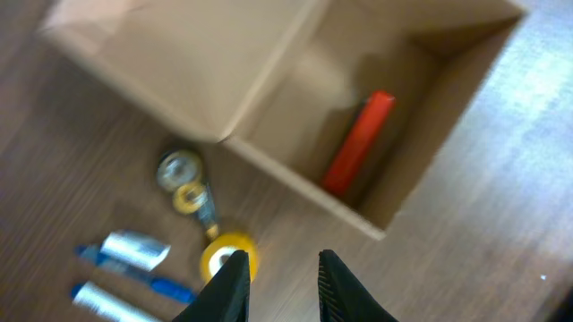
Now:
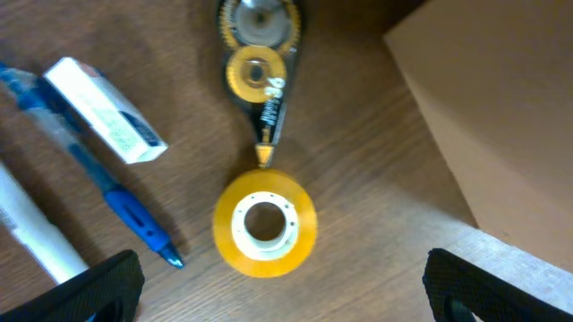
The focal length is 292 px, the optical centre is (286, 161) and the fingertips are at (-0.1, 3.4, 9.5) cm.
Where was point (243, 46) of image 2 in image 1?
[177, 187]
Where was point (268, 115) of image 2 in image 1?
[203, 214]
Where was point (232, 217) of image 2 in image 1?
[209, 269]
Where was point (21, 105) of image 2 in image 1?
[97, 263]
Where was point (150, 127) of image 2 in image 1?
[156, 244]
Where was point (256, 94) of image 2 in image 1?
[194, 206]
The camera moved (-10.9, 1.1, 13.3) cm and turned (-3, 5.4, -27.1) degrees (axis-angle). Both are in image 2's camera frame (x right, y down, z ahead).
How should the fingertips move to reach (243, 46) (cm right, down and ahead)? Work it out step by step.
In image 1: (177, 187)
Lens distortion: small
With the camera's turn undone = (177, 187) rotated by (3, -5.4, 27.1) degrees = (149, 112)
Shift in x = 149 − 243 = -94 px
Pixels from centre = 149 − 286 = -137 px
Depth = (focal length × move right − pixels from centre × move ahead) / shift = (292 × (-10.9) − (-137) × 13.3) / (-94) = (-3182.8 − (-1822.1)) / (-94) = -1360.7 / (-94) = 14.5 cm
Right of the camera = (x − centre x) × depth / focal length = (243 − 286) × 14.5 / 292 = -2.1 cm
Down from the camera = (y − centre y) × depth / focal length = (46 − 161) × 14.5 / 292 = -5.7 cm
Offset = (right, down, depth) − fingertips = (-2.1, -5.7, 14.5) − (-0.1, 3.4, 9.5) = (-2.0, -9.1, 5.0) cm
Between the fingers? no
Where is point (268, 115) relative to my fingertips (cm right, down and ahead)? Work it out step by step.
In image 1: (203, 214)
Lens distortion: small
With the camera's turn undone = (203, 214) rotated by (3, -5.4, 27.1) degrees = (162, 149)
Shift in x = 162 − 268 = -106 px
Pixels from centre = 162 − 286 = -124 px
Depth = (focal length × move right − pixels from centre × move ahead) / shift = (292 × (-10.9) − (-124) × 13.3) / (-106) = (-3182.8 − (-1649.2)) / (-106) = -1533.6 / (-106) = 14.5 cm
Right of the camera = (x − centre x) × depth / focal length = (268 − 286) × 14.5 / 292 = -0.9 cm
Down from the camera = (y − centre y) × depth / focal length = (115 − 161) × 14.5 / 292 = -2.3 cm
Offset = (right, down, depth) − fingertips = (-0.9, -2.3, 14.5) − (-0.1, 3.4, 9.5) = (-0.8, -5.7, 5.0) cm
Between the fingers? no
